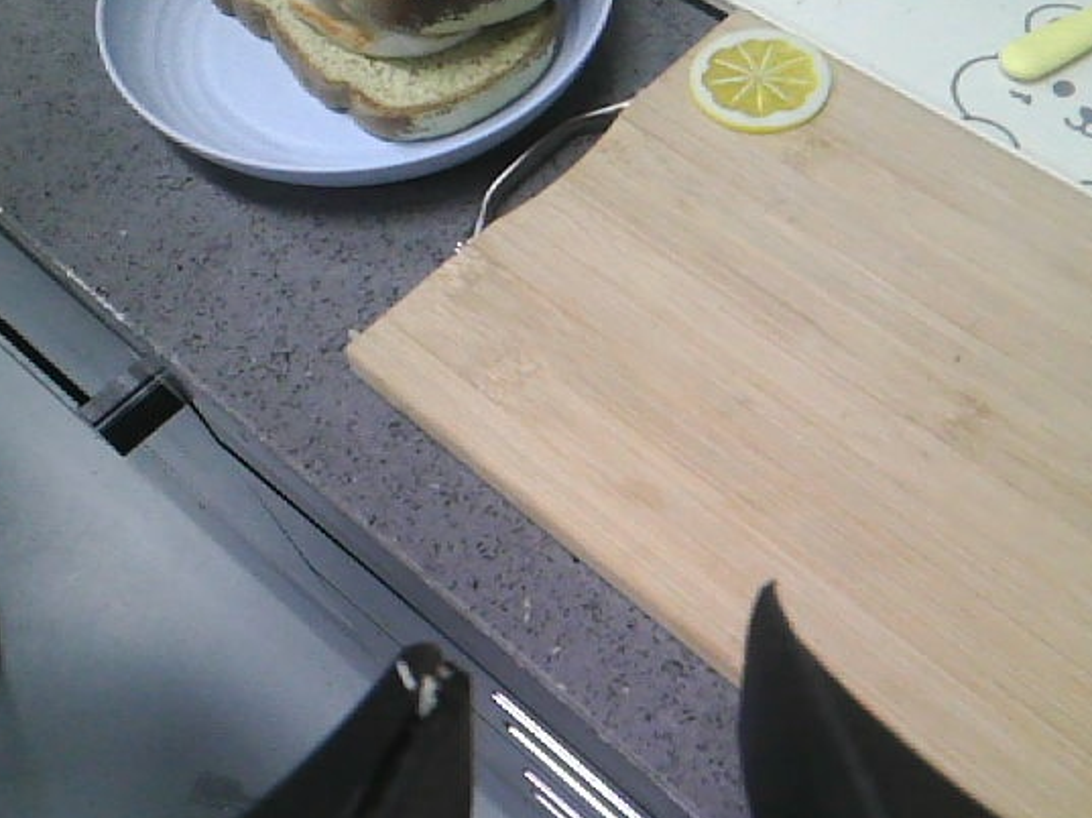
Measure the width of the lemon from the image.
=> Best guess: 2.3 in.
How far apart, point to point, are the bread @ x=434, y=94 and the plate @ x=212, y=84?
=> 4.3 in
